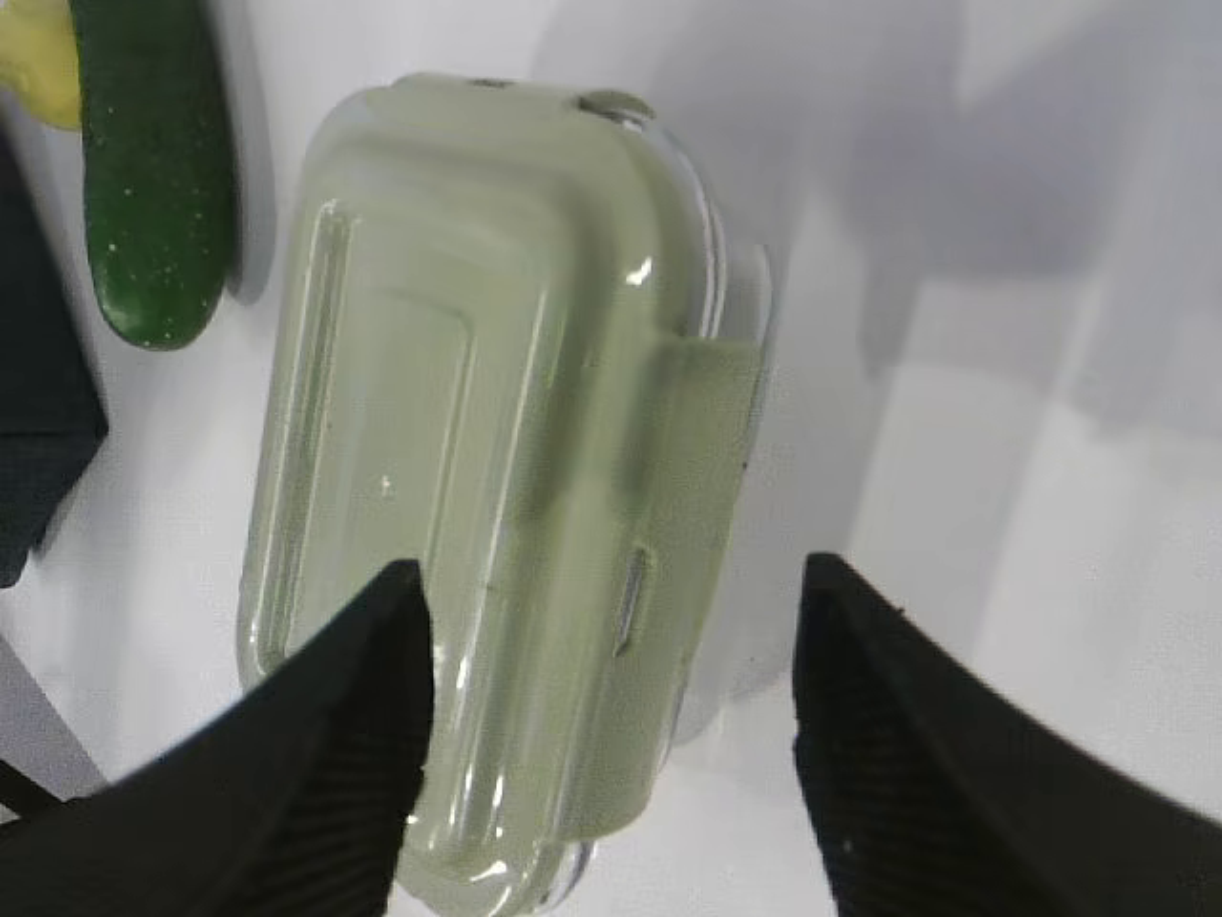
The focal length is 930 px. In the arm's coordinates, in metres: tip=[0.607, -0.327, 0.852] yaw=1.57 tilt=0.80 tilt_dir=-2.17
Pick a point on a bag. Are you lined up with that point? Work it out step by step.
Bag: pixel (39, 423)
Spot straight below the gripper: (848, 553)
Offset right in the image ≈ -0.327 m
Offset up in the image ≈ 0.024 m
Image right, in the arm's axes = (cos(yaw), sin(yaw)) = (cos(1.57), sin(1.57)) = (0.001, 1.000)
Image up, in the arm's axes = (-sin(yaw), cos(yaw)) = (-1.000, 0.001)
Move = offset right * image right + offset up * image up = -0.327 * (0.001, 1.000) + 0.024 * (-1.000, 0.001) = (-0.024, -0.327) m
Goal = tip + move = (0.607, -0.327) + (-0.024, -0.327) = (0.583, -0.654) m
Length of the move = sqrt((-0.024)^2 + (-0.327)^2) = 0.328 m
Lined up (within 0.02 m)? 0.328 >= 0.02, so no
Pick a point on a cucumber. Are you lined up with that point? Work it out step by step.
Cucumber: pixel (155, 172)
Spot straight below the gripper: (848, 553)
Offset right in the image ≈ -0.213 m
Offset up in the image ≈ 0.101 m
Image right, in the arm's axes = (cos(yaw), sin(yaw)) = (cos(1.57), sin(1.57)) = (0.001, 1.000)
Image up, in the arm's axes = (-sin(yaw), cos(yaw)) = (-1.000, 0.001)
Move = offset right * image right + offset up * image up = -0.213 * (0.001, 1.000) + 0.101 * (-1.000, 0.001) = (-0.101, -0.213) m
Goal = tip + move = (0.607, -0.327) + (-0.101, -0.213) = (0.506, -0.540) m
Length of the move = sqrt((-0.101)^2 + (-0.213)^2) = 0.236 m
Lined up (within 0.02 m)? 0.236 >= 0.02, so no
